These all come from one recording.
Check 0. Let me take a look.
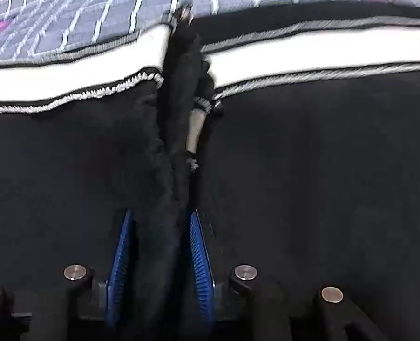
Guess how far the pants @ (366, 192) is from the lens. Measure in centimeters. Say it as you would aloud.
twelve centimetres

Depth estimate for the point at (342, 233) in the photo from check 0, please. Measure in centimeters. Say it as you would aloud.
eleven centimetres

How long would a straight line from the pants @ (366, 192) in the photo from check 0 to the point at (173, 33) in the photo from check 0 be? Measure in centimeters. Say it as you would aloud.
twelve centimetres

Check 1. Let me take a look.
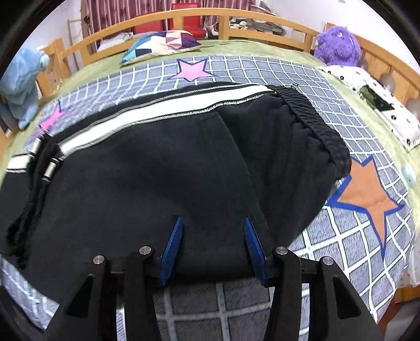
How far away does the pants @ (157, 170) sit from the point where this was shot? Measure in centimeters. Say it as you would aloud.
fifteen centimetres

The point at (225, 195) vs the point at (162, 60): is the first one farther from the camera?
no

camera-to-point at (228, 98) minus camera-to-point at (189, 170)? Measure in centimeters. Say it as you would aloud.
four centimetres

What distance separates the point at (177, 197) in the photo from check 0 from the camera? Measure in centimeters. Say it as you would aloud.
thirteen centimetres

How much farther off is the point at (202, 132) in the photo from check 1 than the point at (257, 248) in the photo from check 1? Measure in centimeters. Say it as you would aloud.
nine centimetres

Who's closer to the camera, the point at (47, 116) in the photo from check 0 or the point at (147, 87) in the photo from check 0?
the point at (147, 87) in the photo from check 0

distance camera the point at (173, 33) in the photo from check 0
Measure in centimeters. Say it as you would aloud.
thirteen centimetres

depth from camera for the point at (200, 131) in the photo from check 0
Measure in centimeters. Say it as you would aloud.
fifteen centimetres

